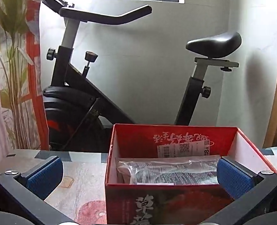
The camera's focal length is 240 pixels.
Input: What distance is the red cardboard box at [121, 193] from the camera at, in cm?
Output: 34.9 cm
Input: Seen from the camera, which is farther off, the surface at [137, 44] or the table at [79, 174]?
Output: the surface at [137, 44]
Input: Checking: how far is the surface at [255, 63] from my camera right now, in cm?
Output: 93.9 cm
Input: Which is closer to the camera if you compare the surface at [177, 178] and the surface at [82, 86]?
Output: the surface at [177, 178]
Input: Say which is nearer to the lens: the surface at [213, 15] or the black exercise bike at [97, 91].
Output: the black exercise bike at [97, 91]
